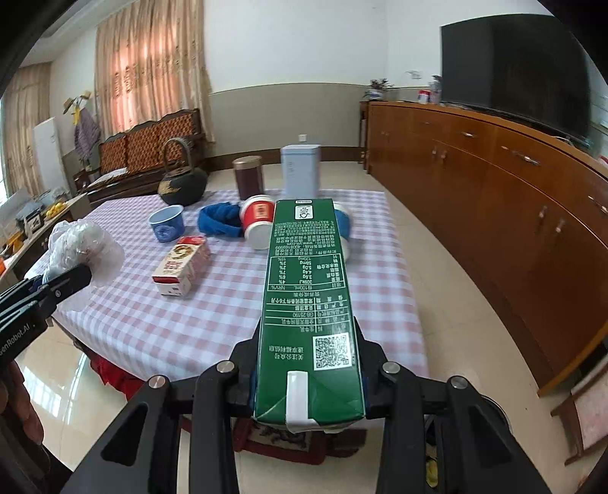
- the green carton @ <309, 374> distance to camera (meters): 0.075
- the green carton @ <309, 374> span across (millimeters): 36
